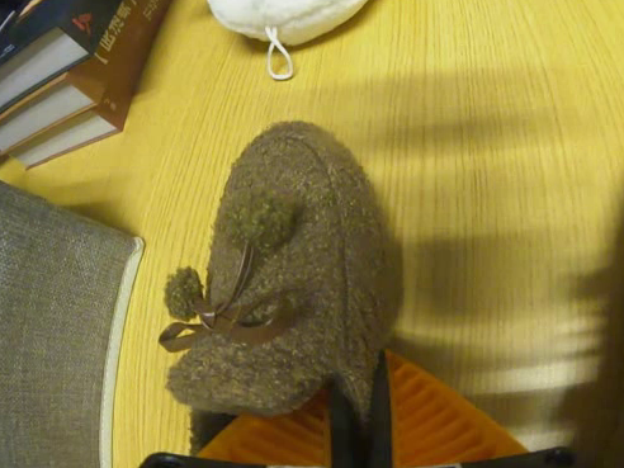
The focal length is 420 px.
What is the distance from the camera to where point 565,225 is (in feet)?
0.554

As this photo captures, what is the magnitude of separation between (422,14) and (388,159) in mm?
137

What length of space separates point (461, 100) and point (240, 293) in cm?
17.2

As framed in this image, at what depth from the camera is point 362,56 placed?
10.02 inches

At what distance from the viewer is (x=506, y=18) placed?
219 mm

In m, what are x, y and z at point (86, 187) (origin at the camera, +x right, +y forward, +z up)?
(-0.203, 0.333, 0.042)

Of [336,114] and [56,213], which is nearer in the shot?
[56,213]

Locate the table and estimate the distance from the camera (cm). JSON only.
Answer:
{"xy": [519, 50], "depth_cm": 20.8}

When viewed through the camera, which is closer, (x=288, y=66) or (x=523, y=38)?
(x=523, y=38)

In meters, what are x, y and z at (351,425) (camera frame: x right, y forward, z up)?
(0.009, 0.100, -0.059)

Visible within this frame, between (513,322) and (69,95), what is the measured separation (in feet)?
1.130

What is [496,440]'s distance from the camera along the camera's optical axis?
0.272 feet

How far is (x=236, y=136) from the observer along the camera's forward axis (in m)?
0.274

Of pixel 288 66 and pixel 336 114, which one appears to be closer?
pixel 336 114

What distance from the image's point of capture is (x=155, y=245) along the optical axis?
0.891ft

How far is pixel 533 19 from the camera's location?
21.0 centimetres

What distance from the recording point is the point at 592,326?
0.149m

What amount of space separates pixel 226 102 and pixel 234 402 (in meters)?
0.250
